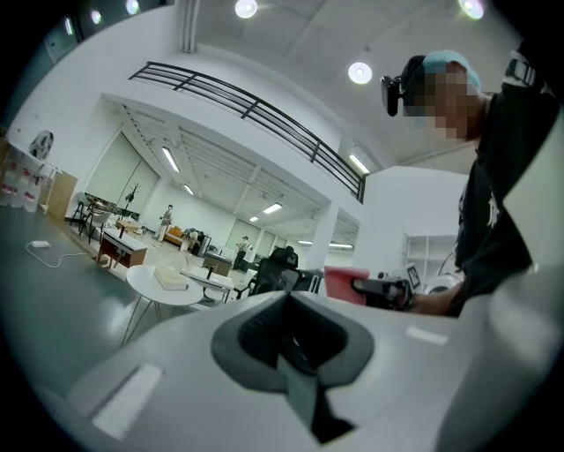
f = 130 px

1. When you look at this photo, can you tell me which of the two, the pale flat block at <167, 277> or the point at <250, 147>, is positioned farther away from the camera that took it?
point at <250, 147>
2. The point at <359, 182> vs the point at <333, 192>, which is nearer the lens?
point at <333, 192>
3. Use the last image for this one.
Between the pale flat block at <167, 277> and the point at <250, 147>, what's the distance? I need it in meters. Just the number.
1.95
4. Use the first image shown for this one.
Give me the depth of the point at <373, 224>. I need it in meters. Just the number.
2.52
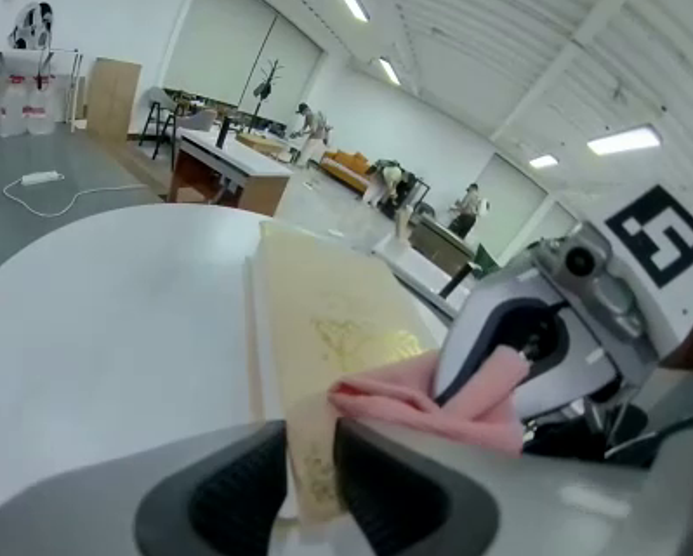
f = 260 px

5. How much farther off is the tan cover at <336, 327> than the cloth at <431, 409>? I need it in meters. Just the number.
0.05
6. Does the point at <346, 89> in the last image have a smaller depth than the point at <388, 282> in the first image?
no
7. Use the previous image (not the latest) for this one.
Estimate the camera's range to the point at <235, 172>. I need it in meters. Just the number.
3.20
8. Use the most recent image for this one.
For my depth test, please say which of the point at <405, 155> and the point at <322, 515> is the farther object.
point at <405, 155>
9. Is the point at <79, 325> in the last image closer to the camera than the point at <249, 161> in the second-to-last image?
yes
